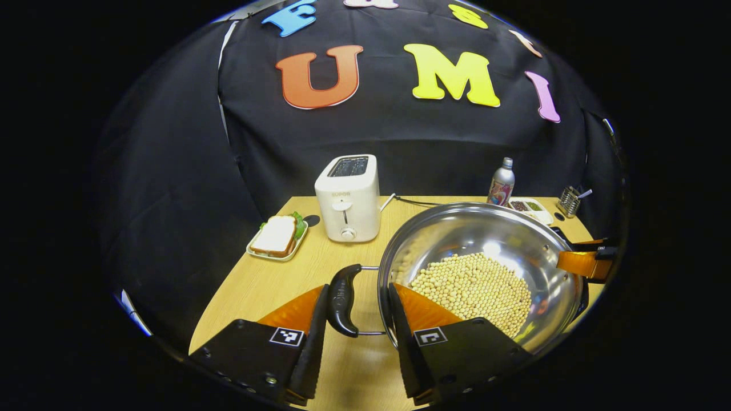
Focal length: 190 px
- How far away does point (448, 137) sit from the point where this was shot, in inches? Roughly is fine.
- around 21 in
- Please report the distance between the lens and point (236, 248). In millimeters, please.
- around 598 mm
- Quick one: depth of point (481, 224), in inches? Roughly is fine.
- around 9 in
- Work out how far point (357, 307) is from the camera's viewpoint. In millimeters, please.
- around 261 mm
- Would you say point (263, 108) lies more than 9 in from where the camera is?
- yes
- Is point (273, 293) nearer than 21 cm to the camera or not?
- no
